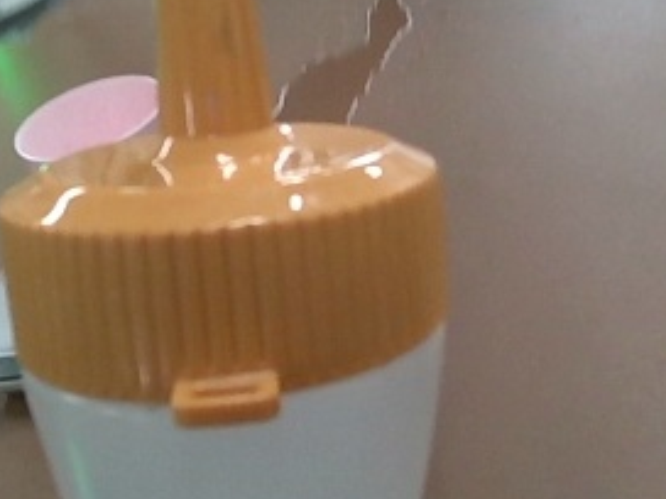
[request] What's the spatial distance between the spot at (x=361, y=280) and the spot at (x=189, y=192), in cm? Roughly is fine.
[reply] around 2 centimetres
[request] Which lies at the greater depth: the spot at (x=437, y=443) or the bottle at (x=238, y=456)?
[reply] the spot at (x=437, y=443)
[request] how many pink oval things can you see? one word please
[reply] one
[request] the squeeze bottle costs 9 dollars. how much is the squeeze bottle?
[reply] it costs 9 dollars.
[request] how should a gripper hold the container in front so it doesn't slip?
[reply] grip it firmly around the ridged part and keep it upright.
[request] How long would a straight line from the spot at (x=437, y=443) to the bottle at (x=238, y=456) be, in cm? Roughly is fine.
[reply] around 32 centimetres
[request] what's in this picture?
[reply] a blurry close-up of a whitish container with a ribbed orange-yellow lid on a brownish surface, with a pink oval thing behind it.
